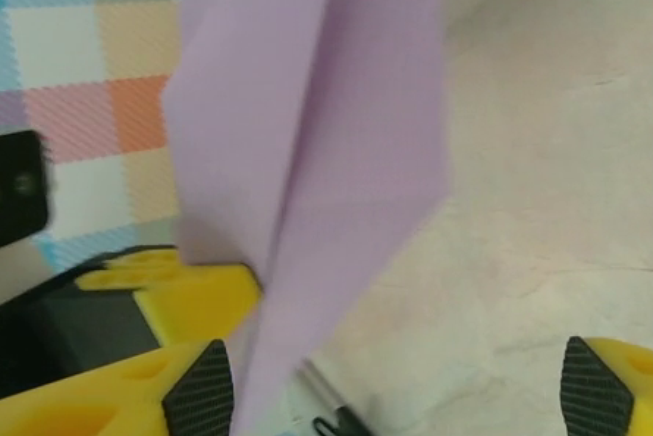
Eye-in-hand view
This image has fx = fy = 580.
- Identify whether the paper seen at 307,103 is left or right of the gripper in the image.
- left
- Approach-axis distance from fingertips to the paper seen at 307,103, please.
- about 11.2 cm
